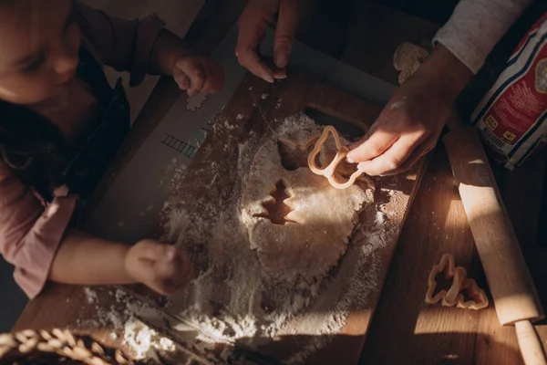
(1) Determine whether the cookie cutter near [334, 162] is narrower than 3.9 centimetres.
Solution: No.
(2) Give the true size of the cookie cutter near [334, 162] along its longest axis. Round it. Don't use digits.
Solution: Eight centimetres.
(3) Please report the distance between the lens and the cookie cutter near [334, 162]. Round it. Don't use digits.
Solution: Eighty-nine centimetres.
